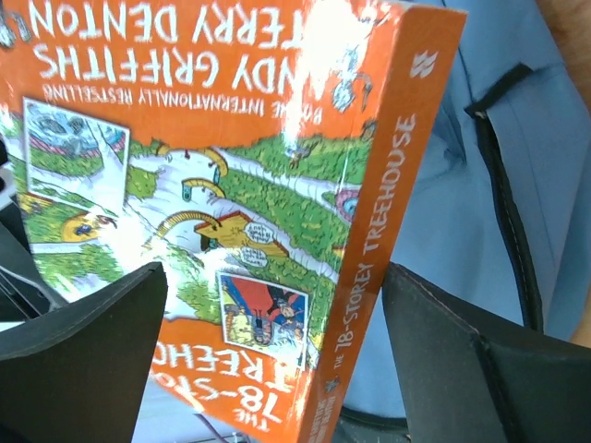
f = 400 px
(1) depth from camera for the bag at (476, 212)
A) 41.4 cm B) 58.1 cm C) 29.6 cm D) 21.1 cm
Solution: C) 29.6 cm
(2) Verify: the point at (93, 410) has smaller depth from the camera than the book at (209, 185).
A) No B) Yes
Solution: B) Yes
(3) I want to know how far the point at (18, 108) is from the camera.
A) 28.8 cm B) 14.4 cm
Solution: B) 14.4 cm
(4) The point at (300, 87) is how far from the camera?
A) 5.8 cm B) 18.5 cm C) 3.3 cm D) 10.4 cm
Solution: D) 10.4 cm
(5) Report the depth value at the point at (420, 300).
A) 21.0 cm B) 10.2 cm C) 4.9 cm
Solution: B) 10.2 cm
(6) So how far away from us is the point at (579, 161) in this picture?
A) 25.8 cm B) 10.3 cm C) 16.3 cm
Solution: A) 25.8 cm
